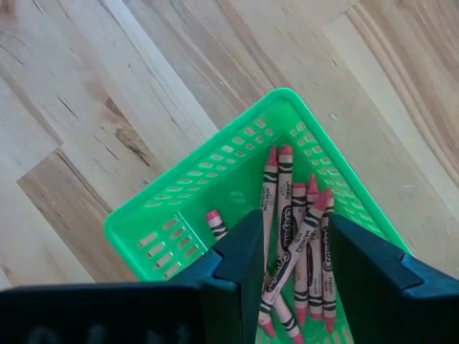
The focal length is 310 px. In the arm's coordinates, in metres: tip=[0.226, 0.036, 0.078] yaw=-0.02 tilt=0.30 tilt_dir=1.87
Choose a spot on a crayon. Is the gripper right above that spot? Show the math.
Crayon: pixel (299, 187)
Going straight down, the gripper lands at: (305, 192)
Error right in the image: about -0.003 m
Error up in the image: about 0.003 m
Image right, in the arm's axes = (cos(yaw), sin(yaw)) = (cos(-0.02), sin(-0.02)) = (1.000, -0.020)
Image up, in the arm's axes = (-sin(yaw), cos(yaw)) = (0.020, 1.000)
Move = error right * image right + error up * image up = -0.003 * (1.000, -0.020) + 0.003 * (0.020, 1.000) = (-0.003, 0.003) m
Target = tip + move = (0.226, 0.036) + (-0.003, 0.003) = (0.223, 0.039) m
Length of the move = sqrt((-0.003)^2 + 0.003^2) = 0.004 m
Lined up (within 0.02 m)? 0.004 < 0.02, so yes
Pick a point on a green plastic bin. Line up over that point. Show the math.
Green plastic bin: pixel (157, 229)
Going straight down, the gripper lands at: (305, 192)
Error right in the image: about -0.083 m
Error up in the image: about -0.020 m
Image right, in the arm's axes = (cos(yaw), sin(yaw)) = (cos(-0.02), sin(-0.02)) = (1.000, -0.020)
Image up, in the arm's axes = (-sin(yaw), cos(yaw)) = (0.020, 1.000)
Move = error right * image right + error up * image up = -0.083 * (1.000, -0.020) + (-0.020) * (0.020, 1.000) = (-0.083, -0.018) m
Target = tip + move = (0.226, 0.036) + (-0.083, -0.018) = (0.143, 0.018) m
Length of the move = sqrt((-0.083)^2 + (-0.018)^2) = 0.085 m
Lined up before moving (within 0.02 m)? 0.085 >= 0.02, so no
